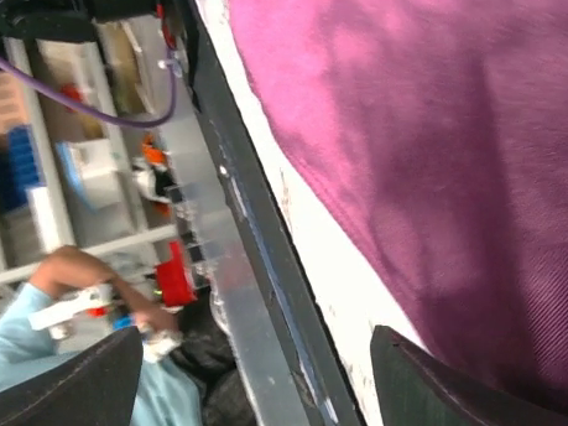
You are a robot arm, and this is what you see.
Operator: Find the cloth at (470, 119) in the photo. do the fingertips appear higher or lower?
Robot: lower
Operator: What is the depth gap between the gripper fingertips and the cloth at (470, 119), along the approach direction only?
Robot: 13mm
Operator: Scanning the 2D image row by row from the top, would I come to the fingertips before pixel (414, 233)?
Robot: no
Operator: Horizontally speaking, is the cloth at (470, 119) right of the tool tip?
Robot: yes
